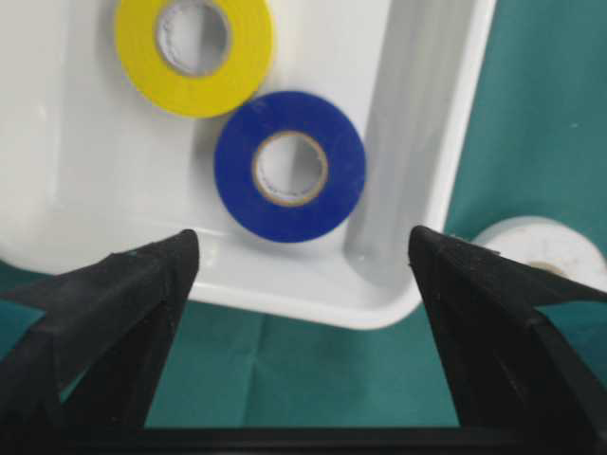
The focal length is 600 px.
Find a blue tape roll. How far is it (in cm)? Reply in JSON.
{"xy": [272, 114], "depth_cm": 28.5}
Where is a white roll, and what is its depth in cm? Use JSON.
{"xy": [541, 242], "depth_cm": 29.7}
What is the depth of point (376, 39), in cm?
29.4
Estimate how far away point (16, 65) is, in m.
0.285
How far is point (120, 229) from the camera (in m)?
0.318
